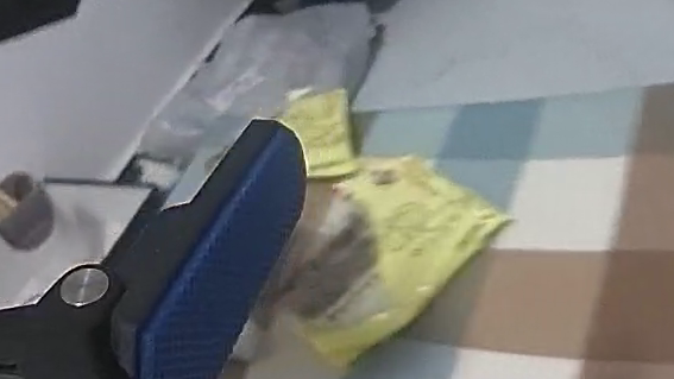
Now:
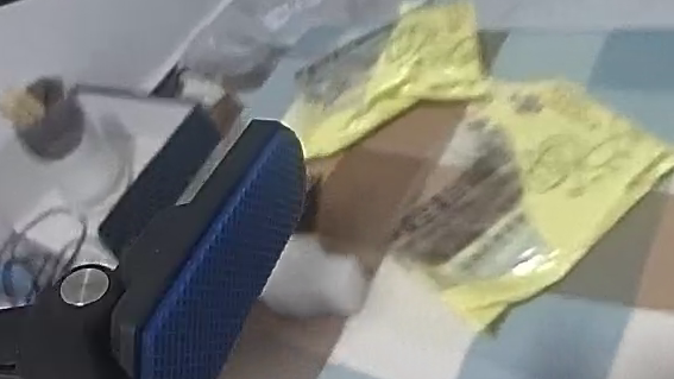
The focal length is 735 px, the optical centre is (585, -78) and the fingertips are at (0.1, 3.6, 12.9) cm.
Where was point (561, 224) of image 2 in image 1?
[405, 280]
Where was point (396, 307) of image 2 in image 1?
[281, 353]
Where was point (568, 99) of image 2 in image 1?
[419, 171]
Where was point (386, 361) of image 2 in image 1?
out of view
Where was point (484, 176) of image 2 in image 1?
[349, 241]
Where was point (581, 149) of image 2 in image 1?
[424, 214]
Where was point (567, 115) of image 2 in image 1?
[417, 185]
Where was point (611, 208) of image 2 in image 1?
[444, 265]
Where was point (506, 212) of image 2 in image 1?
[366, 271]
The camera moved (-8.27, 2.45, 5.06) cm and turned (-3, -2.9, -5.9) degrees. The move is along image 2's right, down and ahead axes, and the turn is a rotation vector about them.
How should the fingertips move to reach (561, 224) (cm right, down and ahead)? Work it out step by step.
Match in image 1: (405, 280)
Lens distortion: too large to triangulate
Estimated depth ≈ 30.1 cm
Right of the camera ≈ -1.0 cm
Down from the camera ≈ 13.2 cm
Offset = (right, down, depth) - fingertips = (-1.0, 13.2, 30.1) - (0.1, 3.6, 12.9) = (-1.1, 9.6, 17.2) cm
Would the fingertips close on that exact spot? no
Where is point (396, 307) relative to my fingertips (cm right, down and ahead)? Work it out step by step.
Match in image 1: (281, 353)
Lens distortion: too large to triangulate
Estimated depth ≈ 29.3 cm
Right of the camera ≈ -8.6 cm
Down from the camera ≈ 17.5 cm
Offset = (right, down, depth) - fingertips = (-8.6, 17.5, 29.3) - (0.1, 3.6, 12.9) = (-8.7, 13.9, 16.4) cm
Would the fingertips close on that exact spot? no
